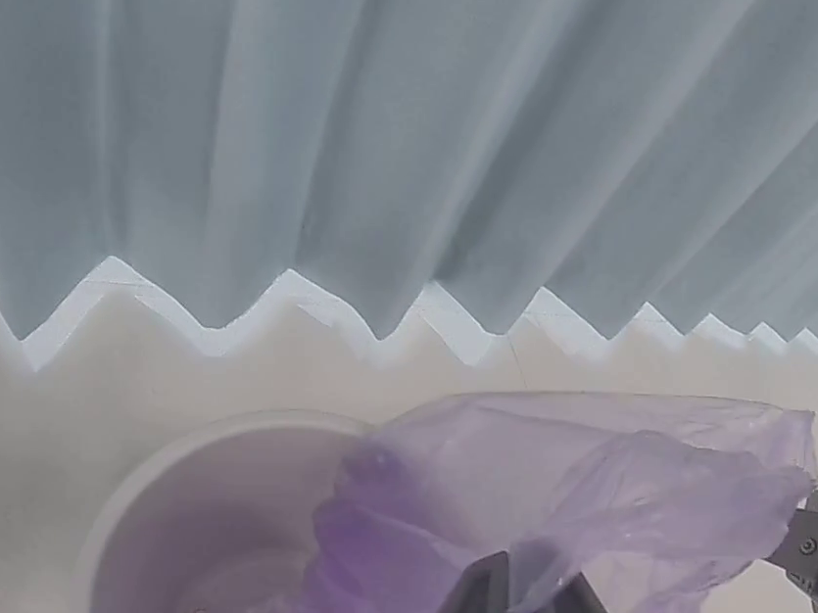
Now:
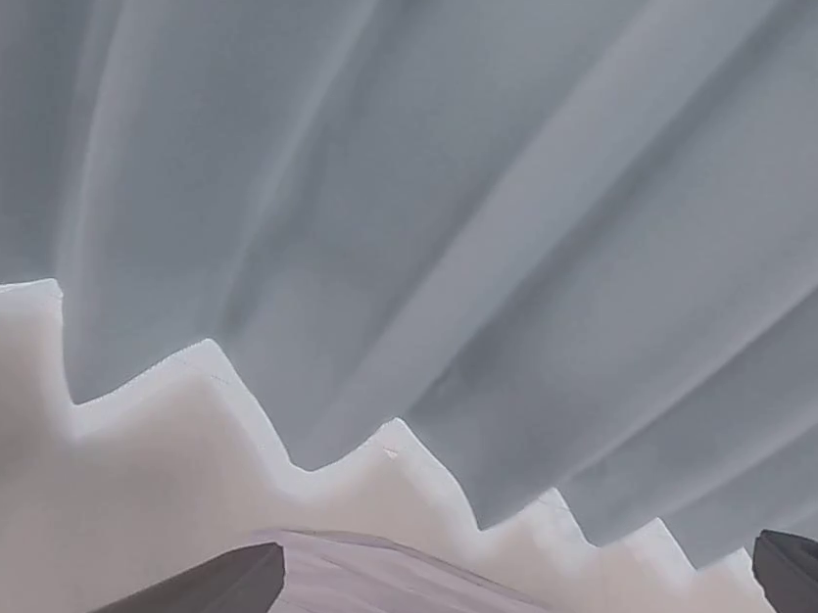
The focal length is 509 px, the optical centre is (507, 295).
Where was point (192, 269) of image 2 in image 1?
[68, 198]
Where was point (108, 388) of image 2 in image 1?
[41, 319]
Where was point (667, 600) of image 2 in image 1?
[586, 370]
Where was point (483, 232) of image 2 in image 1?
[235, 80]
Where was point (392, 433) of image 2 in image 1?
[287, 281]
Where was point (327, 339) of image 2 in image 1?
[179, 209]
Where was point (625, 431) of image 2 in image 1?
[442, 210]
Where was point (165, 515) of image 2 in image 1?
[117, 400]
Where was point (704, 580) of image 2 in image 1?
[621, 345]
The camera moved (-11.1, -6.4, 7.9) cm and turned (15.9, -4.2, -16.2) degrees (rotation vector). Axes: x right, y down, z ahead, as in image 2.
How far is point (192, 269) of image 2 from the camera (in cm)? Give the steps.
Same point in image 1: (68, 198)
Lens distortion: too large to triangulate
Estimated depth ≈ 34.1 cm
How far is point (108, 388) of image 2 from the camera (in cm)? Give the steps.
Same point in image 1: (41, 319)
Lens distortion: too large to triangulate
Estimated depth ≈ 35.0 cm
